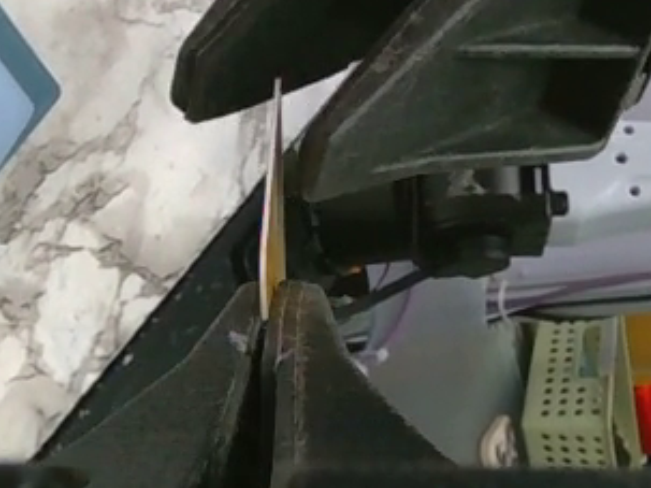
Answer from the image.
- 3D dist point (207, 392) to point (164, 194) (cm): 34.7
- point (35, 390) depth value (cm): 35.0
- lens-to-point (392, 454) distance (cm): 8.1
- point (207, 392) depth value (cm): 9.7
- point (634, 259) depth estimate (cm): 82.4
